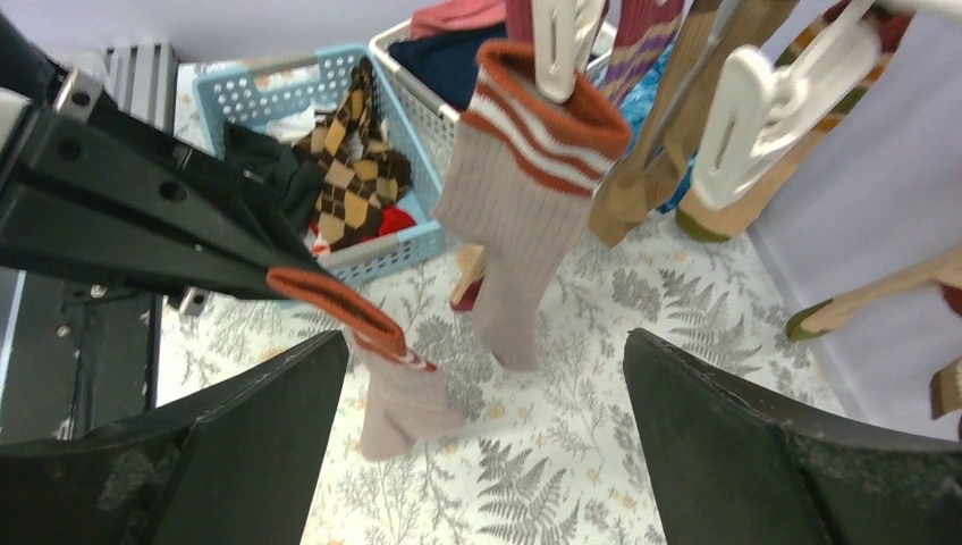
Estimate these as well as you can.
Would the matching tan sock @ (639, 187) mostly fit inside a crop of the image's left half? no
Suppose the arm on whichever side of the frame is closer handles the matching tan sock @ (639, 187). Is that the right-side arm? yes
